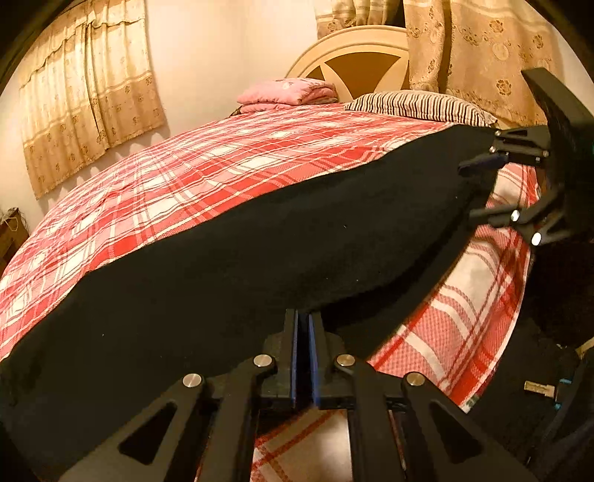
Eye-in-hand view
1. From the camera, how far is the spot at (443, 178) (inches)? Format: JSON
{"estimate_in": 8.0}
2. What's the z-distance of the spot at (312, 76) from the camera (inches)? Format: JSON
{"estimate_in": 49.7}
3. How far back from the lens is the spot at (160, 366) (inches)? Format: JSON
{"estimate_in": 3.8}
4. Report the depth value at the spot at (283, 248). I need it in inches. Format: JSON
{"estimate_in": 6.0}
